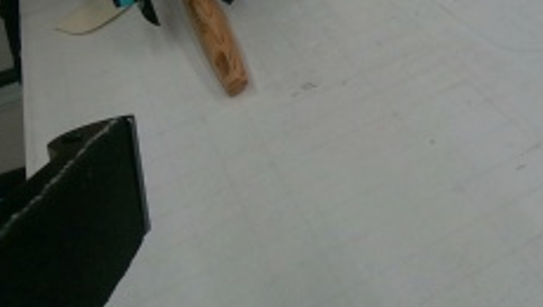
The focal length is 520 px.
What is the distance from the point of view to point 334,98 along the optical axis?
0.29 meters

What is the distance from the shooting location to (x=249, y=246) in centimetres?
23.7

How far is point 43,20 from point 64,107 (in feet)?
0.40

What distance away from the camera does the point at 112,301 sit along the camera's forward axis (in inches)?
9.21

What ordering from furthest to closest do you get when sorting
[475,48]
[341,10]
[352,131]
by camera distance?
[341,10], [475,48], [352,131]

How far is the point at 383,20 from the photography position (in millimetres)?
332

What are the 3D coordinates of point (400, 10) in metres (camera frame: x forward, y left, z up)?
(0.335, -0.087, 0.097)

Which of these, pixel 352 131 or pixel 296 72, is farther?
pixel 296 72

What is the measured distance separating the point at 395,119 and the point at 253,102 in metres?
0.08

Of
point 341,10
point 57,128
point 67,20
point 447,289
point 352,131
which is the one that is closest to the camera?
point 447,289

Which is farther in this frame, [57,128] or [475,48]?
[57,128]

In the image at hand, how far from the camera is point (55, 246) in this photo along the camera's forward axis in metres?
0.07

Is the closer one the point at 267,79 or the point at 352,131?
the point at 352,131

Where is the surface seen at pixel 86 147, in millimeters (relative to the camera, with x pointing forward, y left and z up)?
(80, 27, 1)

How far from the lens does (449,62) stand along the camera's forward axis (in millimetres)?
291

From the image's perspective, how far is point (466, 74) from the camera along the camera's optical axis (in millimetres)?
282

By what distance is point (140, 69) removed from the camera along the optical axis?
345mm

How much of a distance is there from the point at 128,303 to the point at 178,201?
0.05 metres

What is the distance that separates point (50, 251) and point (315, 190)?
0.19m

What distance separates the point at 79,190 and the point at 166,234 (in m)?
0.18

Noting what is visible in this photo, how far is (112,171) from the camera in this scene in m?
0.09

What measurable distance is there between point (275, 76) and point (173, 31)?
98 mm

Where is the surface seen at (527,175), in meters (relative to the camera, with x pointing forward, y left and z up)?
(0.228, -0.119, -0.011)
